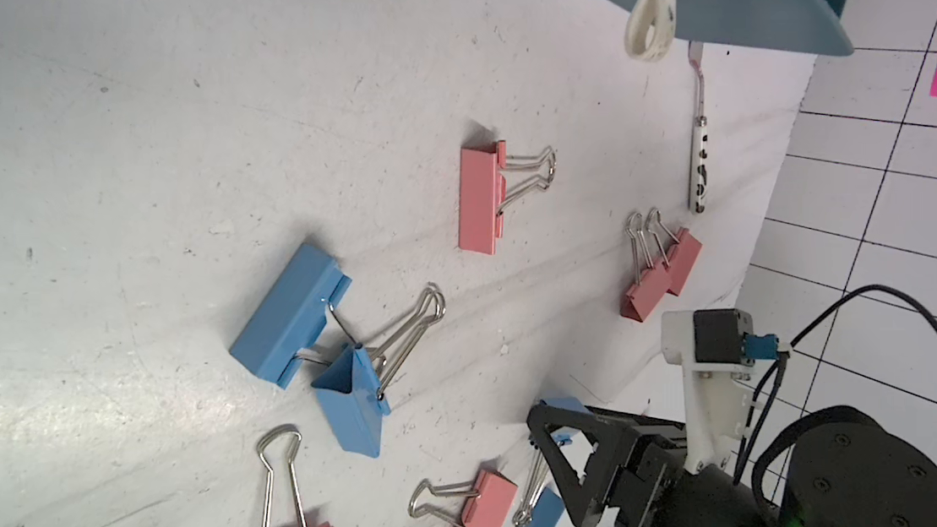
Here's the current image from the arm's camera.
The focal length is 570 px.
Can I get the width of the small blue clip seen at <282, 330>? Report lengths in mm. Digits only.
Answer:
28
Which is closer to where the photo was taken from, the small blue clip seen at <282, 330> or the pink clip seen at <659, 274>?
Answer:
small blue clip
